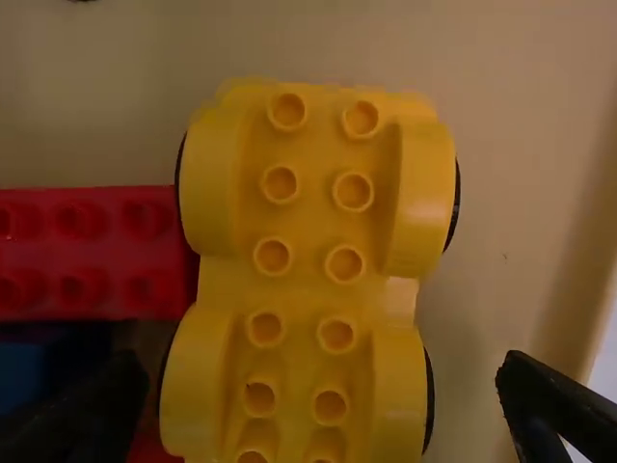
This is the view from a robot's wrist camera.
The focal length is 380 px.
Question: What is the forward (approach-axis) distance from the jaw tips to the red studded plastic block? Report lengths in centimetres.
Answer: In the gripper's forward direction, the gap from the tips to the red studded plastic block measures 0.6 cm.

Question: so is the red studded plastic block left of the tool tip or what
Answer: yes

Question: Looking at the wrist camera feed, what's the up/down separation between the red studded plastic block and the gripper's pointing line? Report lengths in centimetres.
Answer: The up/down move of the end effector in its own frame that lines it up with the red studded plastic block is 3.1 cm up.

